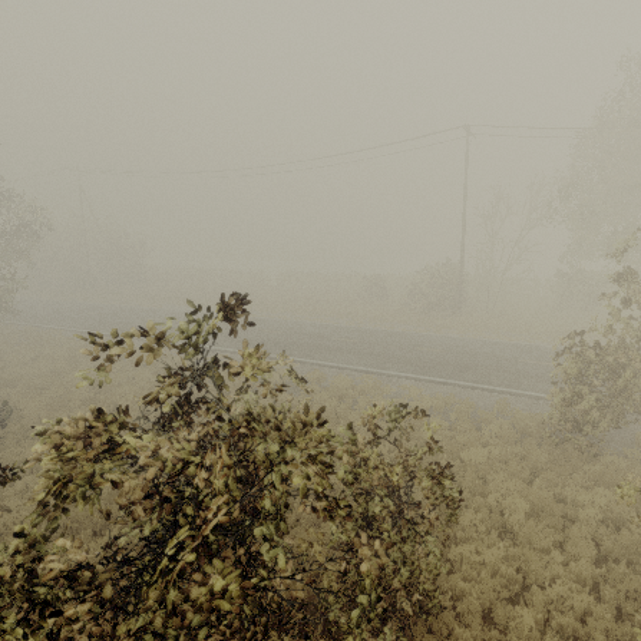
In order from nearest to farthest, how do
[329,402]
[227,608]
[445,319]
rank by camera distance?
[227,608], [329,402], [445,319]

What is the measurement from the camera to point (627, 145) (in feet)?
81.4

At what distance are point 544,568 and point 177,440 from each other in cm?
732

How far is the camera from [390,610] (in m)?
6.50

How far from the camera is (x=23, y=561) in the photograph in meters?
4.43

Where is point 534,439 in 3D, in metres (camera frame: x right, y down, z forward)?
(6.60, 3.69, 13.26)

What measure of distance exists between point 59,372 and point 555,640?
22.6 metres

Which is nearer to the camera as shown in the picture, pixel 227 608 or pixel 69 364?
pixel 227 608

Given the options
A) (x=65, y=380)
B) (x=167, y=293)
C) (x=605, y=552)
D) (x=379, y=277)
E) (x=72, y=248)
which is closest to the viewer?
(x=605, y=552)

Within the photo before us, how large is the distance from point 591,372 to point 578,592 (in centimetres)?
584

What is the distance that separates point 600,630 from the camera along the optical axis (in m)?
6.59

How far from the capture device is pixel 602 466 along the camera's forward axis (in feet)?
35.6

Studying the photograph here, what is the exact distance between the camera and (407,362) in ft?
68.2

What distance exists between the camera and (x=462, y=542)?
9.39 m

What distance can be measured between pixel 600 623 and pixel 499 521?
3.25m

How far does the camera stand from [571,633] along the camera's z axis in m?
6.87

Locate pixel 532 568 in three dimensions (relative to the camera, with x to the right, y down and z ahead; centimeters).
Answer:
(401, 470, 800)

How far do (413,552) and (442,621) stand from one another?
2043mm

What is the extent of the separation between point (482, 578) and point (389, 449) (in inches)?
206

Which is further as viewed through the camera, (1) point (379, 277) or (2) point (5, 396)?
(1) point (379, 277)

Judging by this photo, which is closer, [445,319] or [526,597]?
[526,597]
